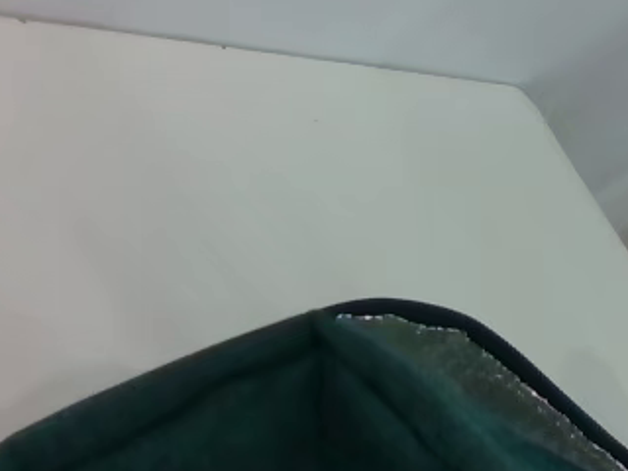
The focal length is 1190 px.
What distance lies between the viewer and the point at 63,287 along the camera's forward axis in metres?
0.45

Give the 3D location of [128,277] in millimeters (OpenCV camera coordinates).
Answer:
(-72, 17, 474)

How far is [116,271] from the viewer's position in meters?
0.47

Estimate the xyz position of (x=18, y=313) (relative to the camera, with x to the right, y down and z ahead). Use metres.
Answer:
(-0.102, 0.027, 0.423)

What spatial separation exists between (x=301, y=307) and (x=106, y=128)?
0.12 m

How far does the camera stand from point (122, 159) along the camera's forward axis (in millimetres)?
514

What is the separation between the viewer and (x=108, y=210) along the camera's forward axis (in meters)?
0.49

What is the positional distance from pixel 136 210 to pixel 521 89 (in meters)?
0.47

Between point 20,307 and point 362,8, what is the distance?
0.981ft

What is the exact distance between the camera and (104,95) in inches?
20.88

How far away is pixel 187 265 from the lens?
1.655ft

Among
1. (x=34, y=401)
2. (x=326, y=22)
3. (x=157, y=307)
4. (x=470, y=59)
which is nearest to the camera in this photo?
(x=34, y=401)

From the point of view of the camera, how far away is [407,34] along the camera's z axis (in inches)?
27.99

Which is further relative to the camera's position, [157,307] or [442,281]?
[442,281]

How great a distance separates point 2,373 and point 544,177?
1.749 ft

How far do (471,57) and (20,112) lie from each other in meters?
0.39

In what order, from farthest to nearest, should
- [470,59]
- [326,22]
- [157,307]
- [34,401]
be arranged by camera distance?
[470,59] > [326,22] > [157,307] > [34,401]

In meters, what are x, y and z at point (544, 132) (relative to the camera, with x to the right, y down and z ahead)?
(0.175, -0.079, 0.903)

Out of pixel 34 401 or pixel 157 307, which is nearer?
pixel 34 401

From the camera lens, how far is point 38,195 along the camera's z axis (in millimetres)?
465

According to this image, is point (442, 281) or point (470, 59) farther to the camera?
point (470, 59)

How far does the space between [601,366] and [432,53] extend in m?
0.23

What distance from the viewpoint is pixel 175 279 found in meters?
0.49
